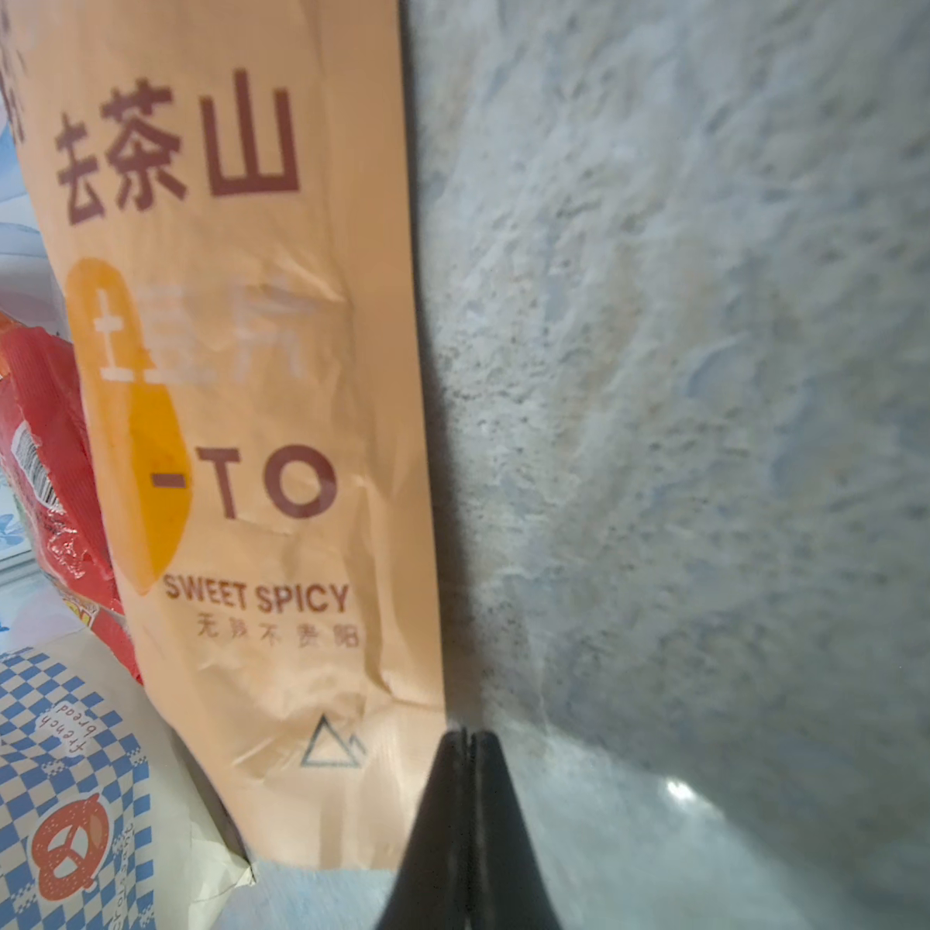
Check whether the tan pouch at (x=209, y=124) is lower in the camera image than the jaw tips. No
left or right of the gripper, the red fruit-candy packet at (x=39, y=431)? Left
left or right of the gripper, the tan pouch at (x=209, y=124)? Left
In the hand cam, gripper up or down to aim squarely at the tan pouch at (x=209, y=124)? Up
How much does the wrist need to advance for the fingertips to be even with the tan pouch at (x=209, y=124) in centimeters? About 2 centimetres
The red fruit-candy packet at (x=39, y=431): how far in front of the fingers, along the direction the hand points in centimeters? About 16 centimetres
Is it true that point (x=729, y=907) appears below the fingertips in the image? Yes
